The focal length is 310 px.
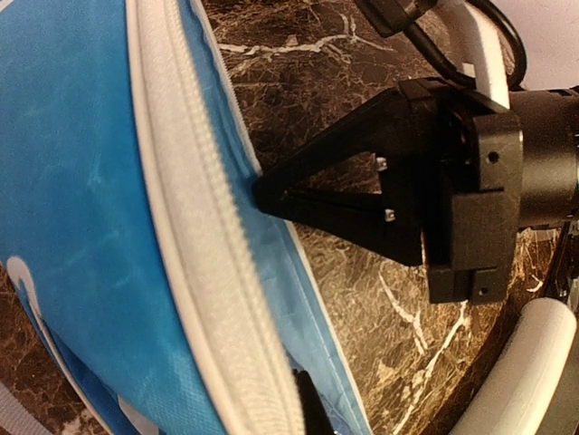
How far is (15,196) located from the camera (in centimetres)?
10.7

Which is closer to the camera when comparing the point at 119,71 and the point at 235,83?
the point at 119,71

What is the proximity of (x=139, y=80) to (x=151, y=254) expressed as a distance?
8.7cm

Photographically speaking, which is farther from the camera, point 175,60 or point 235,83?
point 235,83

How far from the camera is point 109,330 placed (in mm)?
105

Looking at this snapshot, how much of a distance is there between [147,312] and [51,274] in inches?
1.91

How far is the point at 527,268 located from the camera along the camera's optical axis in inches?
10.49

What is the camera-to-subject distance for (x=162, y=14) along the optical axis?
14.3 centimetres

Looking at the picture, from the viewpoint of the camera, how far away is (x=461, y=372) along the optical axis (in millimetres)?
199

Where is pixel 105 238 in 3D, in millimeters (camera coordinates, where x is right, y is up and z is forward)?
(-73, -8, 115)

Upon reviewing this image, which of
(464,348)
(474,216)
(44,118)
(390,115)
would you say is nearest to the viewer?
(474,216)

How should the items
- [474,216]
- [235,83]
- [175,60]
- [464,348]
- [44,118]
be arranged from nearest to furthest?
[474,216]
[44,118]
[175,60]
[235,83]
[464,348]

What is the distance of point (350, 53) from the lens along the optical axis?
20.4 cm

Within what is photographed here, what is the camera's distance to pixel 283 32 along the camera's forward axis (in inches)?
7.21

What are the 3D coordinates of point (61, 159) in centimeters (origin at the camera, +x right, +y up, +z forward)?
(-10.2, 2.8, 11.7)

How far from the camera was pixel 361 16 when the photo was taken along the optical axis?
0.220 metres

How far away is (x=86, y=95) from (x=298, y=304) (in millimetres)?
151

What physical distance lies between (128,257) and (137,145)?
5.2cm

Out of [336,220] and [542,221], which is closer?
[542,221]

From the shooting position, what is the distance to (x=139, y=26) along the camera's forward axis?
5.44 inches

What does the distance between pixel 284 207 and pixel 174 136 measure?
6.1 cm

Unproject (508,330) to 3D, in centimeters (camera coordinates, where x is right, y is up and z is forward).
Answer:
(22.4, -11.0, 23.6)

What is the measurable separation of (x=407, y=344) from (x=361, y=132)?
146 mm
